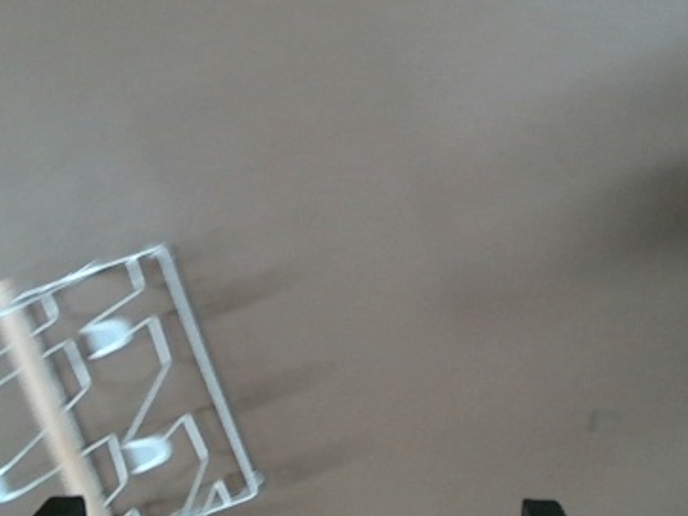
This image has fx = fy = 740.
What's the depth to point (256,29)? Answer: about 0.594m
does point (120,201) exceed 1m in distance from the camera Answer: no
What is the depth value of point (586,106)? Answer: about 0.609m
distance from camera to point (571,303)? Answer: about 0.626m
What's the distance from my viewpoint to point (68,254)? Answer: about 0.608m
Is the gap between the camera and point (48,360) smaller than 0.8m? Answer: yes
Looking at this photo, what's the depth of point (331,416)? Answer: about 0.630m
